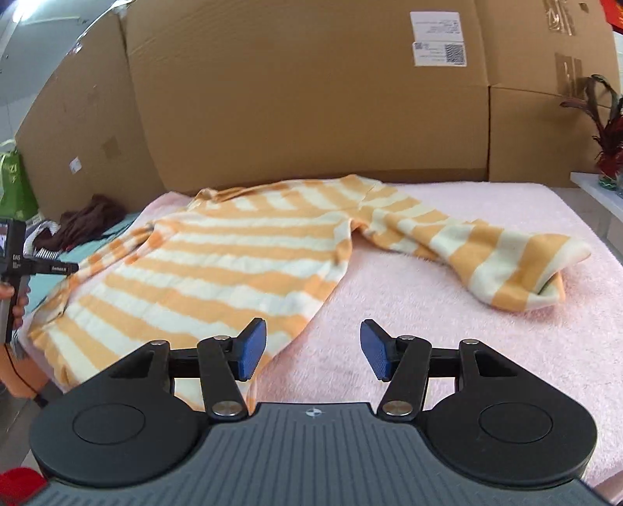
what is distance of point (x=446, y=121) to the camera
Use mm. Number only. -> 370
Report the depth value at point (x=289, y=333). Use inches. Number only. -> 8.0
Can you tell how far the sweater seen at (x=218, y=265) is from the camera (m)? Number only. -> 0.318
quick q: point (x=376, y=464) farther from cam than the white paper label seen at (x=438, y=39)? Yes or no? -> no
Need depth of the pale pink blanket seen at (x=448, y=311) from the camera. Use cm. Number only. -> 19.0
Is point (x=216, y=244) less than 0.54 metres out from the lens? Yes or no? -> yes
